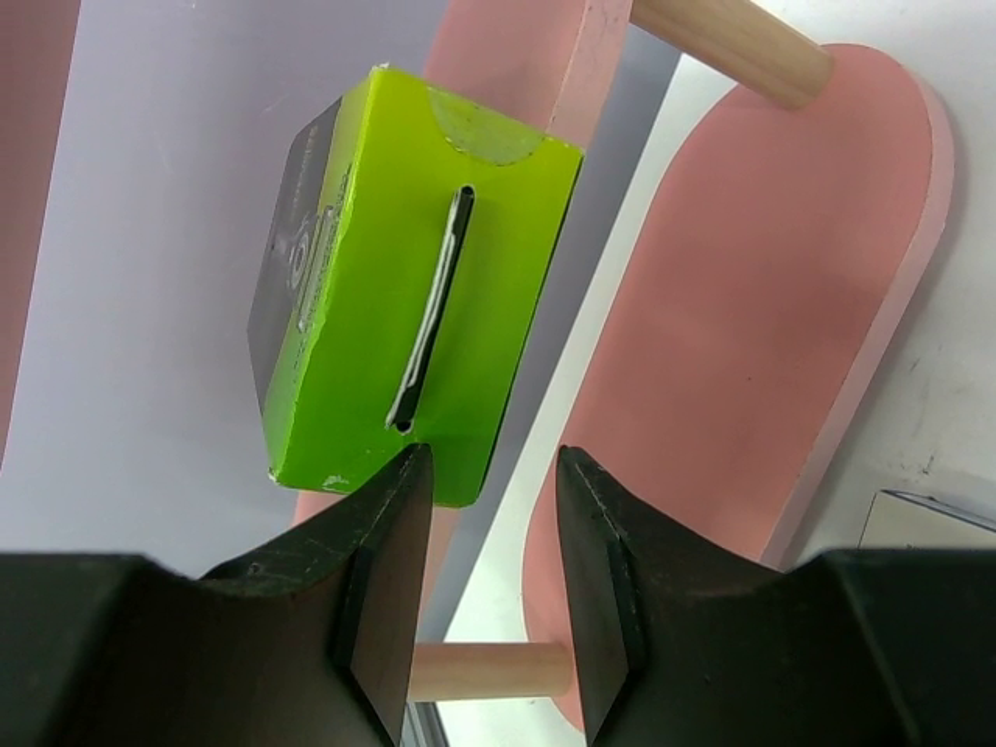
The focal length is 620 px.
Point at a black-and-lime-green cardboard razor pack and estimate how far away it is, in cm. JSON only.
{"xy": [424, 201], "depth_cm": 14.1}
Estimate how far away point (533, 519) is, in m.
0.437
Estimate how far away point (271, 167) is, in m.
0.417
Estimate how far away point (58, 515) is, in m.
0.452
